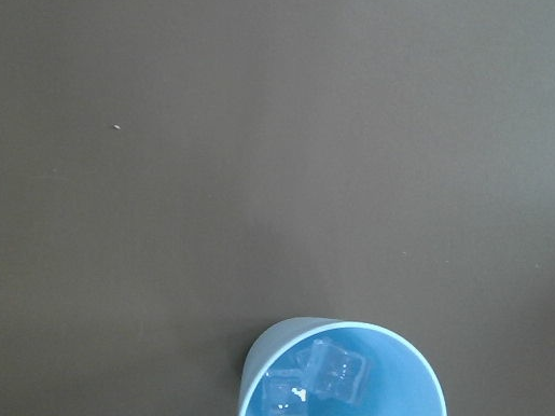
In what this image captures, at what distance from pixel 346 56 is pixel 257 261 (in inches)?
4.66

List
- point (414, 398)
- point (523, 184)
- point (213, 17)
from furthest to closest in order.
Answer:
point (523, 184) > point (213, 17) > point (414, 398)

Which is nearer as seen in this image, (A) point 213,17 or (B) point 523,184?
(A) point 213,17

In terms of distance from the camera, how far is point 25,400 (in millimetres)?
226

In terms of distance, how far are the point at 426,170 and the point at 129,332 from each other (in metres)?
0.17

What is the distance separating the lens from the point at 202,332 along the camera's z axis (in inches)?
9.51

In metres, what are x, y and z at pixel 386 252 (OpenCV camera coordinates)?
(0.057, 0.023, 0.262)

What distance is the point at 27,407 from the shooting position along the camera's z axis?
22.6 cm

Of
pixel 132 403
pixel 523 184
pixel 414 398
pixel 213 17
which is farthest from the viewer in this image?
pixel 523 184

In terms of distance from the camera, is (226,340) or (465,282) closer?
(226,340)

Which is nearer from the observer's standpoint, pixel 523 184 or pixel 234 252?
pixel 234 252

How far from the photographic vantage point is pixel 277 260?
0.25m

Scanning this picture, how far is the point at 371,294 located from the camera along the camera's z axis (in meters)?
0.26

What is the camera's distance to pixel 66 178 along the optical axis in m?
0.24

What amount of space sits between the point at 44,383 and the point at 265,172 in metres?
0.14

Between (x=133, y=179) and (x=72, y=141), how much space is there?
3.3cm

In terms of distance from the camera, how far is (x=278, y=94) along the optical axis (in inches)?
10.16

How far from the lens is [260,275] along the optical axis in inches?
9.79

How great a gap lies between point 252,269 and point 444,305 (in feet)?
0.34

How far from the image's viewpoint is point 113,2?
247 mm

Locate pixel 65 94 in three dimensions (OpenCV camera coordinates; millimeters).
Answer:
(-101, -54, 239)

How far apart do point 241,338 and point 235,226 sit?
5.5cm

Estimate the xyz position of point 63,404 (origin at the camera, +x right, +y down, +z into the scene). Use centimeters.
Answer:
(-9.7, 8.9, 22.8)
